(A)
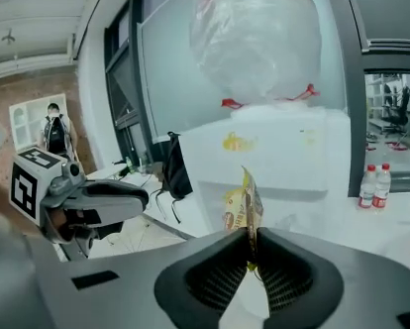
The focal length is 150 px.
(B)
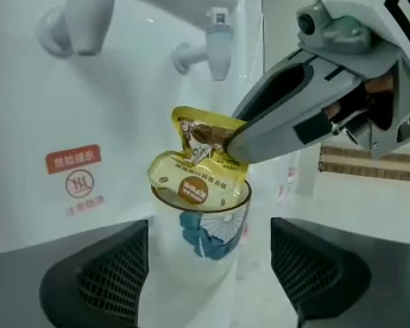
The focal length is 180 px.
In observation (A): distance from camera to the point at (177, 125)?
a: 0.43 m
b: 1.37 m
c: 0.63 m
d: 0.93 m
b
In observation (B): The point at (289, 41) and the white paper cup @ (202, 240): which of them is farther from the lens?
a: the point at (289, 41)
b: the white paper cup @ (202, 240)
a
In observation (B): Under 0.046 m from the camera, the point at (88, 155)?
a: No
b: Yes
a
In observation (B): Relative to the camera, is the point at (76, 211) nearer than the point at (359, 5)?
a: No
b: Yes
a
